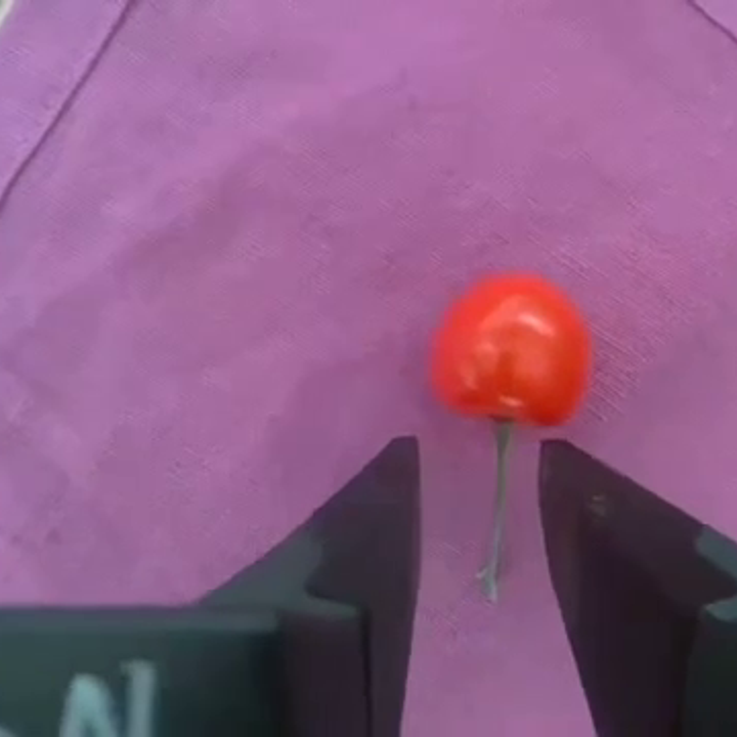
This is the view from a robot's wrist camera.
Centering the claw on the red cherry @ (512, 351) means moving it 2 mm to the right and 22 mm up.
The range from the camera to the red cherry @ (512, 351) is 101 mm.
